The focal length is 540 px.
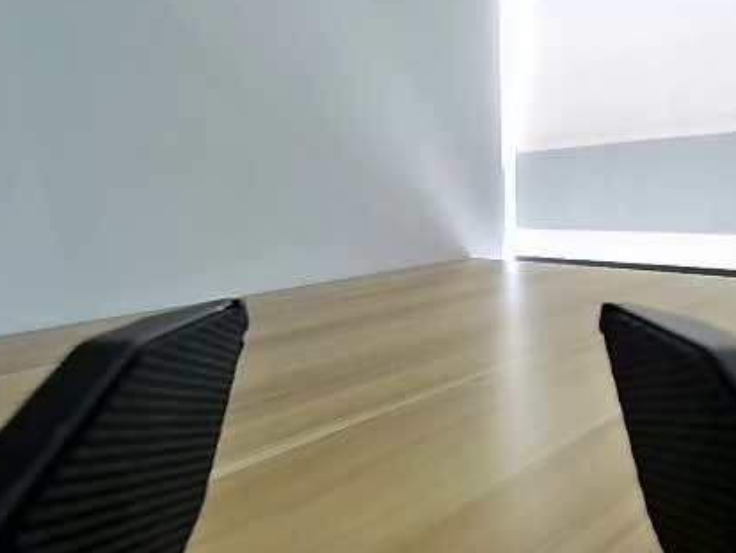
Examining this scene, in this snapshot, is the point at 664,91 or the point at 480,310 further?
the point at 664,91

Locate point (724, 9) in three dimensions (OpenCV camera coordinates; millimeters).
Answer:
(514, -385, 722)

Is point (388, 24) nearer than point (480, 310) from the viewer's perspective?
No

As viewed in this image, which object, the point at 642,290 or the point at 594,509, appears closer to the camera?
the point at 594,509

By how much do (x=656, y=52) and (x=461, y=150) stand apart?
346 millimetres

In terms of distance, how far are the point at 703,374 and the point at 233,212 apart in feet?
2.36

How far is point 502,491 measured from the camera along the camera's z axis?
270 millimetres

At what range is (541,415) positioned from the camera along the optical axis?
345 mm

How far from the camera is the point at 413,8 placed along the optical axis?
85.3 centimetres

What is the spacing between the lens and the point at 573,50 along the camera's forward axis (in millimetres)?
887

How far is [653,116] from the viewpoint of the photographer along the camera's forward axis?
812 mm

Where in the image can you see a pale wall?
[159, 40]

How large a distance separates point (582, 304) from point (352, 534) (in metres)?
0.45

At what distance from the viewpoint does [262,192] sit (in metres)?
0.76

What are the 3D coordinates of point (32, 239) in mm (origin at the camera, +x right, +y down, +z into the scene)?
(-364, -42, 623)

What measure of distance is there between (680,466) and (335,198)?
2.528ft

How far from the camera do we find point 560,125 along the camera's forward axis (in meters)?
0.93

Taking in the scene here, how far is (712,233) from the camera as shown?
2.559ft
